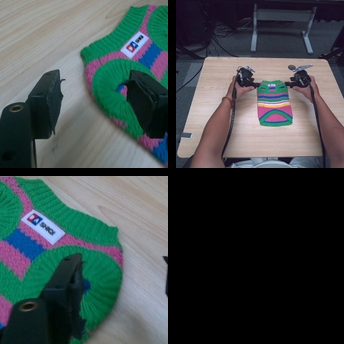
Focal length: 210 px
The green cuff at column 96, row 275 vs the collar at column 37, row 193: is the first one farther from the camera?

no

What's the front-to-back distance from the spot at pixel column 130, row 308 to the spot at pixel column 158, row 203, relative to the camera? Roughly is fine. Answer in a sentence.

Depth difference is 4 centimeters.

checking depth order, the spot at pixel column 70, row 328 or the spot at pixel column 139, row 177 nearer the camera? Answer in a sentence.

The nearer one is the spot at pixel column 70, row 328.

